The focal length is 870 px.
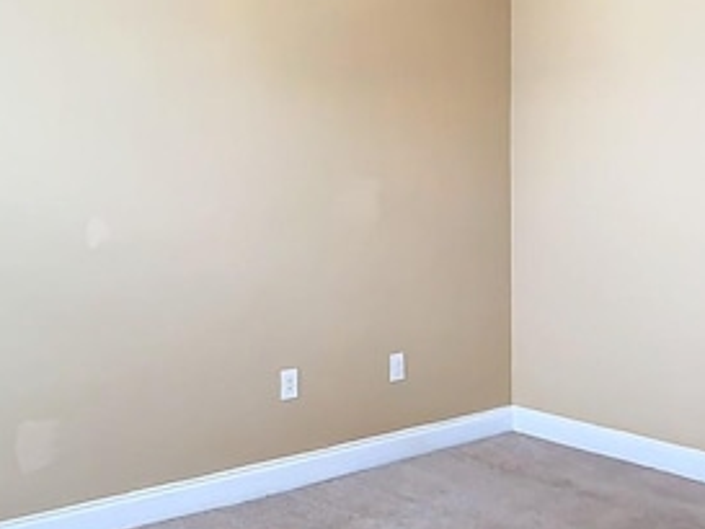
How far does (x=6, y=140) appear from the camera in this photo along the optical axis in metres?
3.10

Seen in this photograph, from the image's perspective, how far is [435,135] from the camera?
4100 millimetres

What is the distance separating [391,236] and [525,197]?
787 millimetres

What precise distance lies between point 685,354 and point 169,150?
2245 mm

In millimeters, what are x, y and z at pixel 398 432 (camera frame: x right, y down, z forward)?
(231, 756, 4053)

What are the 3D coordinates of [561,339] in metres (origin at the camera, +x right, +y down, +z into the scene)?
(1.02, 0.36, 4.17)

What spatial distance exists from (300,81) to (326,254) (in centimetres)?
74

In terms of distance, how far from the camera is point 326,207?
150 inches

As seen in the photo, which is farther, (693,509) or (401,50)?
(401,50)

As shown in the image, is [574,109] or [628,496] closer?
[628,496]

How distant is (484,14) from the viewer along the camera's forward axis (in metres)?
4.22

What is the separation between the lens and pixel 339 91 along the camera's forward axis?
12.5ft

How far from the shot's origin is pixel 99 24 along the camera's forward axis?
10.6 ft

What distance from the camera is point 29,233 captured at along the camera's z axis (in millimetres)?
3161

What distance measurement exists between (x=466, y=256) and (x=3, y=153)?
2.06 m

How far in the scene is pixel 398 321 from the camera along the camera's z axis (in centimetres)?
404

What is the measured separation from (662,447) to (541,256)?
3.59ft

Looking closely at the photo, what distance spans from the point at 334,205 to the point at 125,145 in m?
0.91

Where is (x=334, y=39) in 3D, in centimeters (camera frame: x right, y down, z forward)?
(-7, -97, 377)

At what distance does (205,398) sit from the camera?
3.55m

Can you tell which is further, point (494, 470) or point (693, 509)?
point (494, 470)
